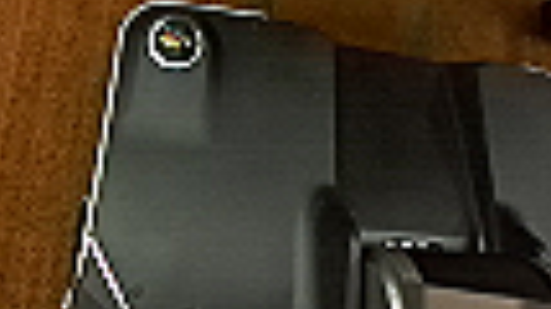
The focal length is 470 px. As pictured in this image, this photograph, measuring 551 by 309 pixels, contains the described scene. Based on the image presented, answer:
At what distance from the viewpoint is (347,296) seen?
0.411 metres

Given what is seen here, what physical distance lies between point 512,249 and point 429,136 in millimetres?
149

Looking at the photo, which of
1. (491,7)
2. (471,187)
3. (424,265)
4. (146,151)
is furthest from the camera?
(491,7)

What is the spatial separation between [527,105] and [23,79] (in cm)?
69.0

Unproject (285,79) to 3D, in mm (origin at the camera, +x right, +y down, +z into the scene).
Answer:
(10, -78, 483)

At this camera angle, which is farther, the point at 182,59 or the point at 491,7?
the point at 491,7

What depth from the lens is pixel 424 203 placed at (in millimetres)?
520

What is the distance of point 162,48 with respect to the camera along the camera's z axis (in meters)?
0.447

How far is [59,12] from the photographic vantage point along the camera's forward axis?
2.316 ft

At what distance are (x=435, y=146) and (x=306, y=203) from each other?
0.198m

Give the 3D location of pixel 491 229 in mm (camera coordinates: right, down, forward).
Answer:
(235, 81, 517)

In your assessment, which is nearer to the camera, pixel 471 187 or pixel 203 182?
pixel 203 182

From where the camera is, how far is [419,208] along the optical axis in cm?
51.5

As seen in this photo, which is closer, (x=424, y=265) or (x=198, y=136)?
(x=424, y=265)

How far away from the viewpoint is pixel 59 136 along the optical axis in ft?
2.226

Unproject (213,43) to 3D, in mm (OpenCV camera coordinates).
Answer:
(-63, -113, 472)

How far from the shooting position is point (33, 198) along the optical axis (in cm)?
65.7

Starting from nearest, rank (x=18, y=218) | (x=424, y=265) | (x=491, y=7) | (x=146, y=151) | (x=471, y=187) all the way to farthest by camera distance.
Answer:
(x=424, y=265) < (x=146, y=151) < (x=471, y=187) < (x=18, y=218) < (x=491, y=7)

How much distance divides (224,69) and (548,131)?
401mm

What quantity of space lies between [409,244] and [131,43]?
1.142ft

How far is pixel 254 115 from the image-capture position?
46.3cm

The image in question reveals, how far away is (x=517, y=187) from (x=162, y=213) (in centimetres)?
39.1

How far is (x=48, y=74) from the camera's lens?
68.9 centimetres
